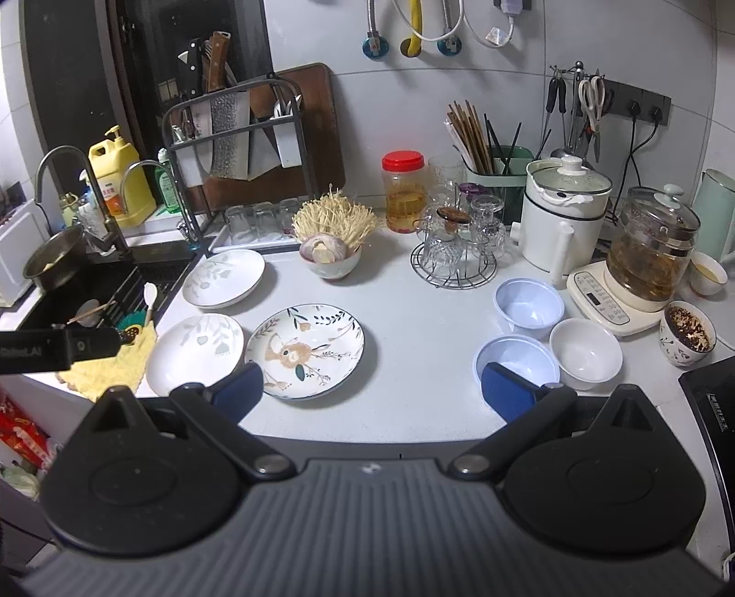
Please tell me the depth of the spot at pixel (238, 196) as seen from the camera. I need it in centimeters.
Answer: It's roughly 75.4 cm from the lens.
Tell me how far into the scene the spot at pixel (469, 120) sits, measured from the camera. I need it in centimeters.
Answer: That's 63.0 cm.
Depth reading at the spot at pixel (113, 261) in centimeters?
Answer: The camera is 83.7 cm from the spot at pixel (113, 261).
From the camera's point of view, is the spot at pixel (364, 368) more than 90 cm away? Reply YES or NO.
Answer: NO
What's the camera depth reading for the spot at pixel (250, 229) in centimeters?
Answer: Maybe 78.5 cm.
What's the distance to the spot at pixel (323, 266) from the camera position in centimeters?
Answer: That's 59.0 cm.
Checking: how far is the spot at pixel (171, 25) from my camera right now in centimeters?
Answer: The depth is 64.9 cm.
